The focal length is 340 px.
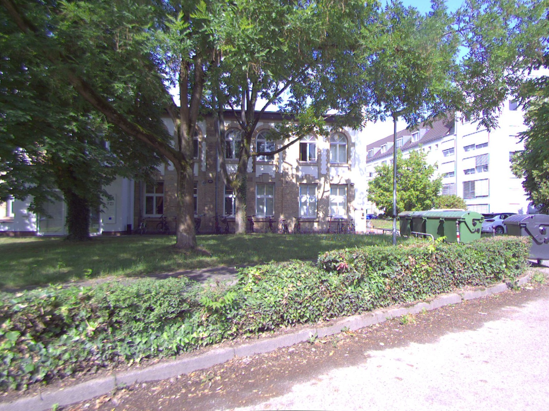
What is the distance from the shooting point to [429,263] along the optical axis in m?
5.10

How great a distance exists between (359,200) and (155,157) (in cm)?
1350

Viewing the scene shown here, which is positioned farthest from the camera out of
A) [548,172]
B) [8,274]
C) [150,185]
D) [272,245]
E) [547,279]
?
[548,172]

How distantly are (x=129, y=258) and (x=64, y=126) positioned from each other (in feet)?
18.3

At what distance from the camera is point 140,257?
843cm

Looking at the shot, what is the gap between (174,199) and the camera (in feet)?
73.0

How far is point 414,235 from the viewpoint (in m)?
15.1

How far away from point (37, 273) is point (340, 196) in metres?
19.6

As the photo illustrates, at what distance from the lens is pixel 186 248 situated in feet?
31.1

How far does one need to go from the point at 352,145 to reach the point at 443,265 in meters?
19.0

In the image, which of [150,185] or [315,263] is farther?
[150,185]

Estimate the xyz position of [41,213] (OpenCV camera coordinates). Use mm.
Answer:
(-12998, 435, 19616)

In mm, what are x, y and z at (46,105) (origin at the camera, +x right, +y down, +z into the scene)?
(-6738, -2848, 10440)

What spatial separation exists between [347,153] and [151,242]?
16087mm

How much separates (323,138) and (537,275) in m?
17.3

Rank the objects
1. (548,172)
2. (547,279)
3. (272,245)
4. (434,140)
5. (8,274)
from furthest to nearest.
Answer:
(434,140), (548,172), (272,245), (547,279), (8,274)

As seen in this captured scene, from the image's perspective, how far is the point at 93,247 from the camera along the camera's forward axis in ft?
34.7

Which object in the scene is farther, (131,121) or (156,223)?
(156,223)

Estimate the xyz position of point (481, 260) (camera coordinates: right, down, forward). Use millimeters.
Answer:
(3780, 972, 5966)

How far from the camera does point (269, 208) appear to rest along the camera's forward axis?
921 inches

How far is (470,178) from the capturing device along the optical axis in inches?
1753

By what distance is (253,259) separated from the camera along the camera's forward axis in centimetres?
831

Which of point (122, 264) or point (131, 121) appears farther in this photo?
point (131, 121)
